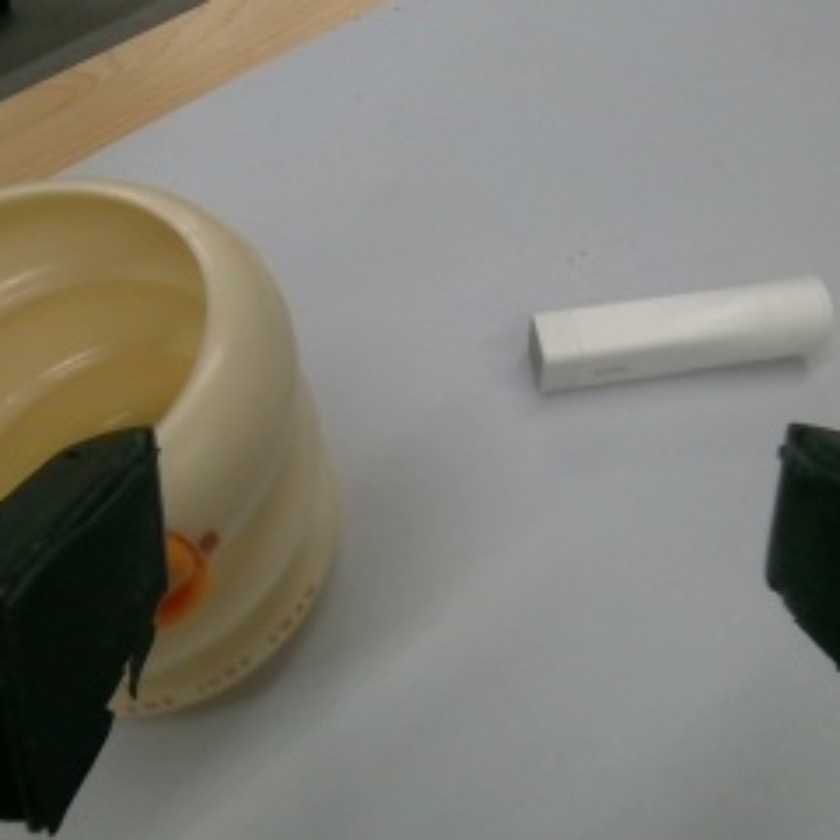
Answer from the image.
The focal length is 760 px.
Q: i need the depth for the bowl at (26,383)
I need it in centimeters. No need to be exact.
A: 19 centimeters.
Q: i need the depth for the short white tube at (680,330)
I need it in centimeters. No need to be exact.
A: 23 centimeters.
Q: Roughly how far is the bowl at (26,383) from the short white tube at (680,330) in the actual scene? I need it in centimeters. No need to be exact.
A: 18 centimeters.
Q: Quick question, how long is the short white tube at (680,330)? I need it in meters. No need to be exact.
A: 0.09 meters.
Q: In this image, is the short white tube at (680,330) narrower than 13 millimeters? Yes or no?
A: No.
